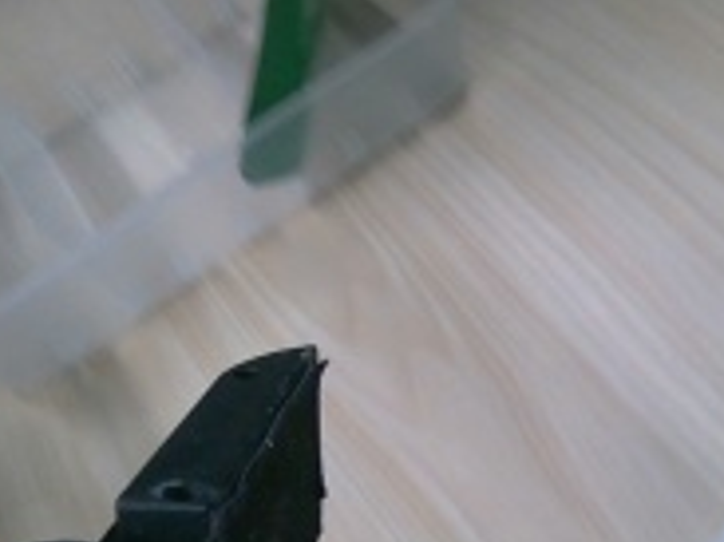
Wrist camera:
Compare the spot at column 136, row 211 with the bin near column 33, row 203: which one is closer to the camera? the spot at column 136, row 211
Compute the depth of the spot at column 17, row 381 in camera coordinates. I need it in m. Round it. 0.31 metres
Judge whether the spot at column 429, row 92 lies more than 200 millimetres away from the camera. yes
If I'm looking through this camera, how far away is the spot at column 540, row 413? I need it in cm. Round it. 26 centimetres
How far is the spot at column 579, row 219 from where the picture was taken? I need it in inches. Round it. 12 inches
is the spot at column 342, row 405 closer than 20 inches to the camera yes
